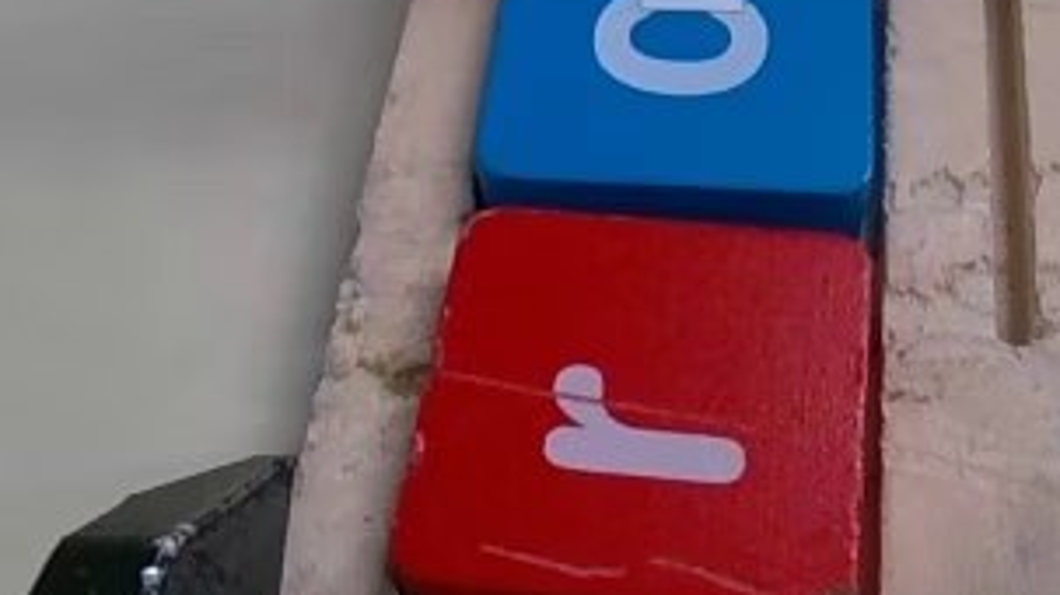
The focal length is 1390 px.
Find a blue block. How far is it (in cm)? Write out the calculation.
Position in the image: (683, 54)
Edge pixels: (491, 57), (876, 76)
Apparent span = sqrt((876 - 491)^2 + (76 - 57)^2) = 385 px
Physical span: about 3.2 cm
Distance from the camera = focal length * physical span / apparent span = 1390 * 3.2 / 385 = 11.6 cm
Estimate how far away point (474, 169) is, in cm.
11.2
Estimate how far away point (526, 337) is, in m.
0.101
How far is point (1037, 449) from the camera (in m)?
0.100
